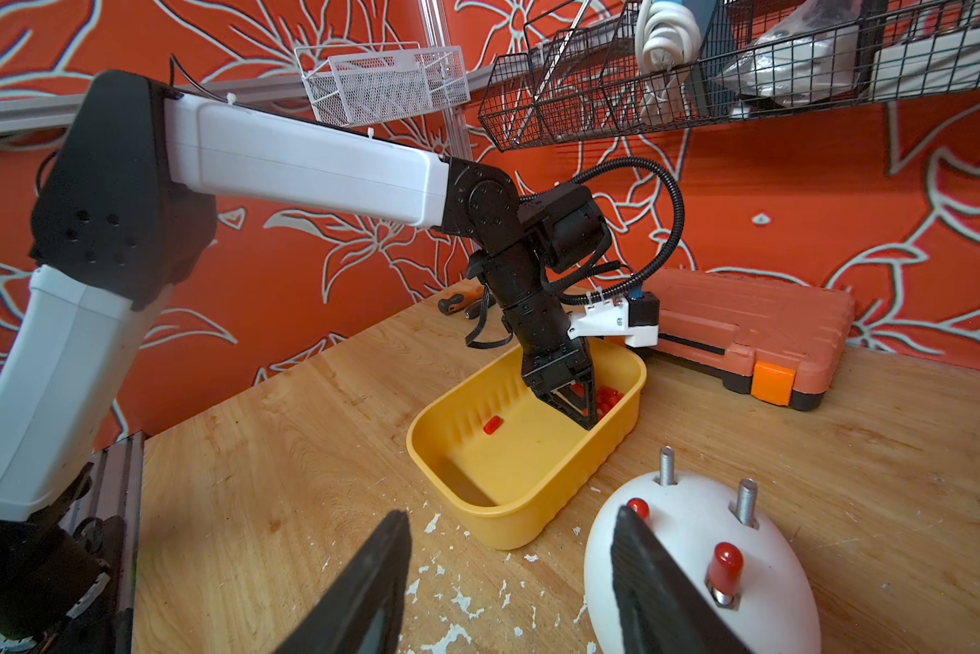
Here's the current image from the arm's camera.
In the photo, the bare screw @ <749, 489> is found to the right of the gripper.
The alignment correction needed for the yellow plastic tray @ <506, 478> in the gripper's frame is 0.7 cm left and 21.9 cm down.
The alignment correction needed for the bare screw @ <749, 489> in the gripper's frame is 11.8 cm right and 6.4 cm down.
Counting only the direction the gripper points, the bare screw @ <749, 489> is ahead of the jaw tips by 6.6 cm.
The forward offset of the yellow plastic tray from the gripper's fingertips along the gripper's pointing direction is 20.8 cm.
